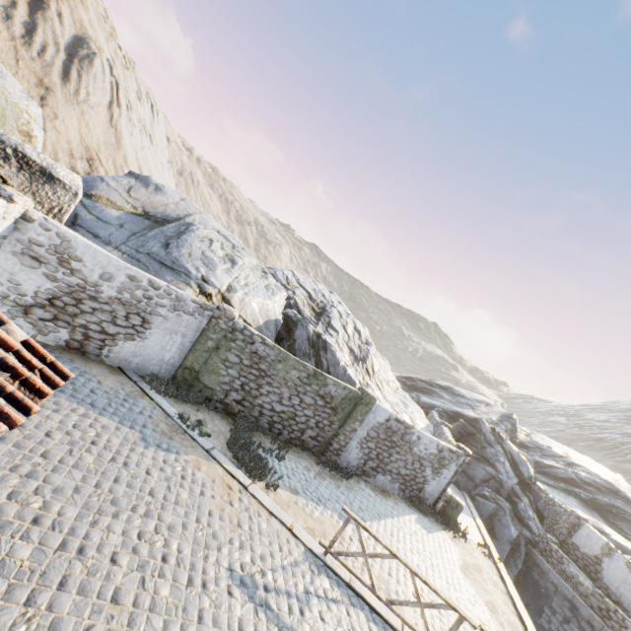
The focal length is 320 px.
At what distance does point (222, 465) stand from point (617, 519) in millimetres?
33374

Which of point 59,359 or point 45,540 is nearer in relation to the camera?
point 45,540

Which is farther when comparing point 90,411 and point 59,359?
point 59,359

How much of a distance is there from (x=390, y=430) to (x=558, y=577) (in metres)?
13.9

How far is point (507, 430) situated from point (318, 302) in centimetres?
2159

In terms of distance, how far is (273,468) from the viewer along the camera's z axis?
32.0 ft

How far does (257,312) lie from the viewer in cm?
1349

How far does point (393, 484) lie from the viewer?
13523mm

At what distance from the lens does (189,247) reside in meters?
12.1

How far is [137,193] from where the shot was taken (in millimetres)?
13523

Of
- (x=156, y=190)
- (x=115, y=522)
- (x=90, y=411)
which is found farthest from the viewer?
(x=156, y=190)

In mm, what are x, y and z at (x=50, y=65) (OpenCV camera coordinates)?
(-20754, -19594, 24734)

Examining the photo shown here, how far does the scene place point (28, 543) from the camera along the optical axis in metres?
4.34

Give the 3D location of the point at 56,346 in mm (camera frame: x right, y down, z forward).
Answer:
(-7191, 863, 8766)

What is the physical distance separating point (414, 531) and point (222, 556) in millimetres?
8441

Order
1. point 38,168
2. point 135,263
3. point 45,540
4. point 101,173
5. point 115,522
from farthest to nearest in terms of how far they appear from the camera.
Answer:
point 101,173 > point 135,263 > point 38,168 > point 115,522 > point 45,540

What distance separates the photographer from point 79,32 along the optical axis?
2909 centimetres

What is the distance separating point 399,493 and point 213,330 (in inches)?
417

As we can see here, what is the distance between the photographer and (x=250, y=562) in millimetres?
6207

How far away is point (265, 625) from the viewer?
5270 millimetres

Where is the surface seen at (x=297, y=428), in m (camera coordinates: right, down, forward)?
(-0.69, 4.26, 11.91)

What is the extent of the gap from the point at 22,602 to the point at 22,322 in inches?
272

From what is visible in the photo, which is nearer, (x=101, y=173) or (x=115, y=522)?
(x=115, y=522)
